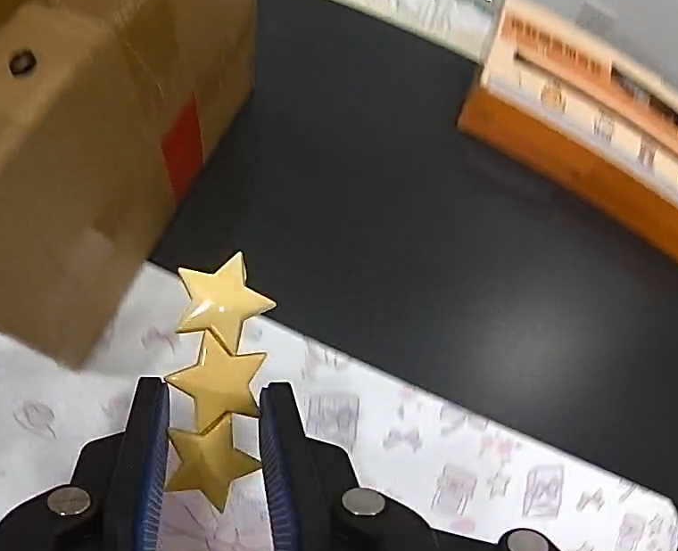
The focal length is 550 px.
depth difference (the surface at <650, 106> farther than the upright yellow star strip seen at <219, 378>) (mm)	346
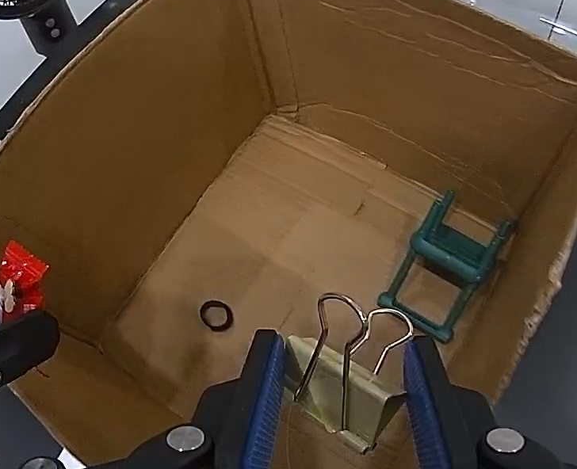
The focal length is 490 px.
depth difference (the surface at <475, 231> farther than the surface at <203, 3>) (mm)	80
